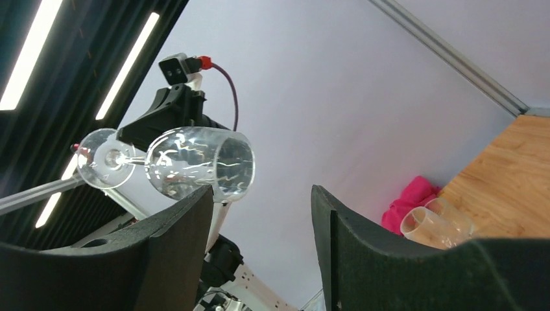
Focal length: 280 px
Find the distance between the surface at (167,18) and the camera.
Along the camera's viewing axis, the surface at (167,18) is 262.0 centimetres out.
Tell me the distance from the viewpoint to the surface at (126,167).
The camera's distance to the surface at (126,167) comes out to 31.8 centimetres.
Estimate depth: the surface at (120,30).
The camera's distance to the surface at (120,30) comes out to 225.3 centimetres.
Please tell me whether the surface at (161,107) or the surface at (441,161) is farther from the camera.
Of the surface at (161,107) and the surface at (441,161), the one sitting further away is the surface at (441,161).
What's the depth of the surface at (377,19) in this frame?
The distance between the lens and the surface at (377,19) is 76.8 centimetres.
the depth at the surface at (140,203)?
Seen from the camera, the surface at (140,203) lies at a depth of 102.0 centimetres.
